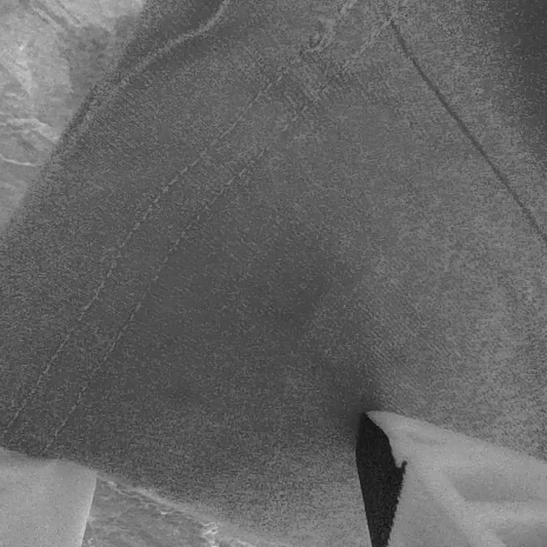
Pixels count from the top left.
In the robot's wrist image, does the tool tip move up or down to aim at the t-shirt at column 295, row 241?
In the picture, up.
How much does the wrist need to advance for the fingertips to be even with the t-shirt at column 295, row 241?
Roughly 0.5 in.
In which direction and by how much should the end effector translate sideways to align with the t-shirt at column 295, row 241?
Should be 0.5 in to the right.
